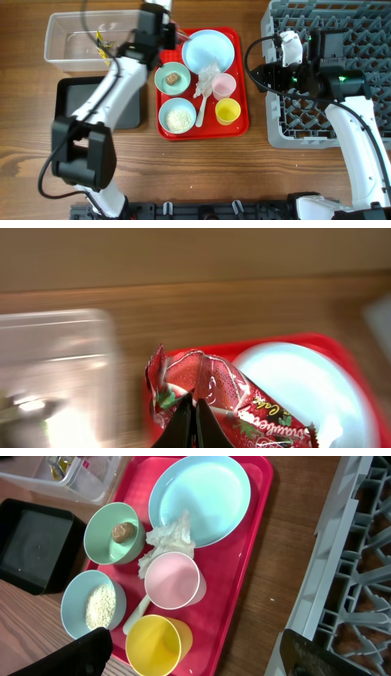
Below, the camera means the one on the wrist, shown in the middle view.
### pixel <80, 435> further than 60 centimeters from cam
no

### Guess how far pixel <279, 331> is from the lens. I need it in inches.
12.8 inches

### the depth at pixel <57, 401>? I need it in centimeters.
25.9 centimeters

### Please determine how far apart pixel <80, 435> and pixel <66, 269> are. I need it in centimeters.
23.9 centimeters

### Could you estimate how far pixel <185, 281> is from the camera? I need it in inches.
14.1 inches

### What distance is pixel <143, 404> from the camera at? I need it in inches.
10.4 inches

